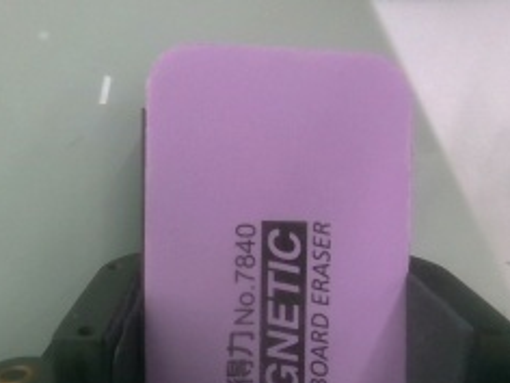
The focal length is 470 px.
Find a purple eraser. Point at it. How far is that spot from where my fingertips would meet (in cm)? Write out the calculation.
Where the fingertips would meet: at (262, 291), depth ~ 11.4 cm
Purple eraser: at (277, 124), depth ~ 8.8 cm
Forward = object depth - fingertip depth = 8.8 - 11.4 = -2.6 cm
Right of the fingertips ~ 0.1 cm
Down from the fingertips ~ -3.3 cm
Distance = sqrt(forward**2 + right**2 + down**2) = sqrt((-2.6)**2 + 0.1**2 + (-3.3)**2) = 4.2 cm
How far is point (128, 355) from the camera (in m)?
0.077
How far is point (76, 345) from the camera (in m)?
0.070
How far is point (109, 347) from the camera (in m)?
0.070
